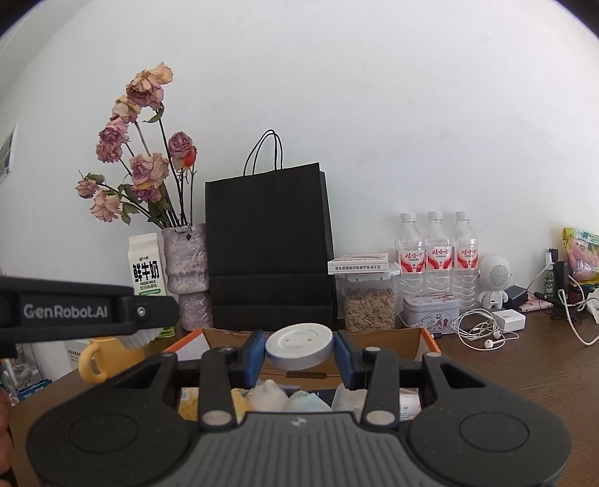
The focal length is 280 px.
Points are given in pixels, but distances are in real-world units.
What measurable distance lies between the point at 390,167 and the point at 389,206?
8.8 cm

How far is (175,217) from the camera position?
22.07 inches

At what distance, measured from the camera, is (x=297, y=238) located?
0.507m

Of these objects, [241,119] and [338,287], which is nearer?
[338,287]

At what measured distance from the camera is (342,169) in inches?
22.79

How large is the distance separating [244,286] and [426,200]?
42.7cm

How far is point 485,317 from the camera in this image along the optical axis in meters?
0.454

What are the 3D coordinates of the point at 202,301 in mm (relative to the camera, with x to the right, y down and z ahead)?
(-216, 68, 591)

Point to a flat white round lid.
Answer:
(298, 344)

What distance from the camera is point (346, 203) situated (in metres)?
0.589

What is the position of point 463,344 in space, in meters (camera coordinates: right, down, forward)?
(0.276, 0.125, 0.400)

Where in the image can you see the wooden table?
[542, 374]

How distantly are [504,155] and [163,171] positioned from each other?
0.760 metres

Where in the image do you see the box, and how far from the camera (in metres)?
(425, 343), 0.308 metres

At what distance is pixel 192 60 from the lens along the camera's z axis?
1.979 feet

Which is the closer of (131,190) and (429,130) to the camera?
(131,190)

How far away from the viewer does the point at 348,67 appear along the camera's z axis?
53.3 cm

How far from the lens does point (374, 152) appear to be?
21.96 inches

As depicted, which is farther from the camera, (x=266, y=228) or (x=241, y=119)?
(x=241, y=119)

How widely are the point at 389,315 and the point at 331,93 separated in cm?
50.9
